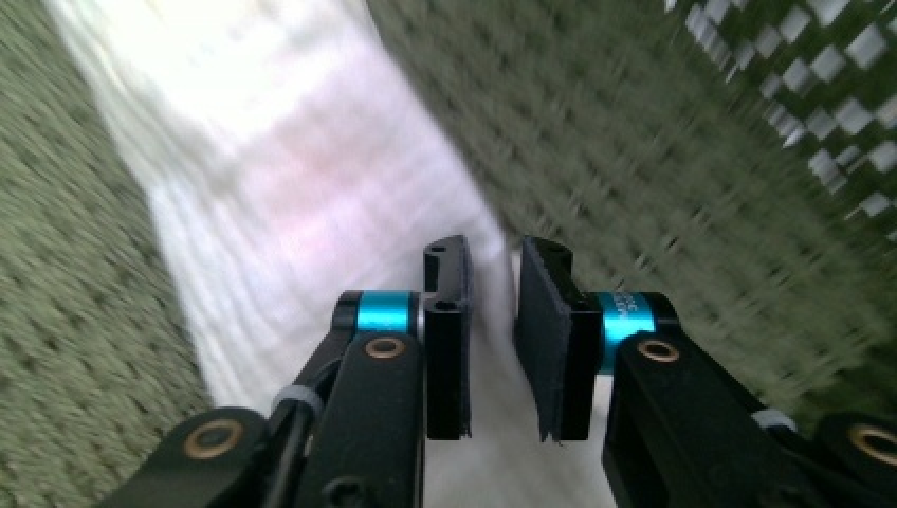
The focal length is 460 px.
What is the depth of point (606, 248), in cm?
13.1
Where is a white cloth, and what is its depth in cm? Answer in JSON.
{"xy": [295, 164], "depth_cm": 13.5}
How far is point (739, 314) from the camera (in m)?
0.129
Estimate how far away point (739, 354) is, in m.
0.129
